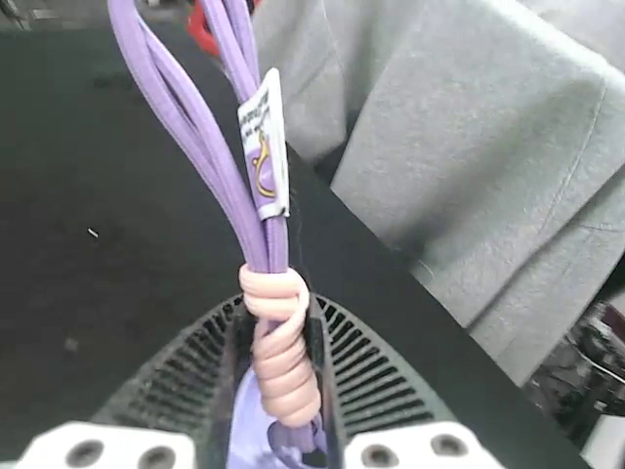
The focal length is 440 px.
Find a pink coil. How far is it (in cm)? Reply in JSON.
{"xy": [274, 297], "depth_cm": 11.9}
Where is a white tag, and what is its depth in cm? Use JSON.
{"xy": [261, 117], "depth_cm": 10.4}
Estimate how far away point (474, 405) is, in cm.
43.3
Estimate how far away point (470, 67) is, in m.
0.467
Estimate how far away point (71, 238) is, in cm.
37.5
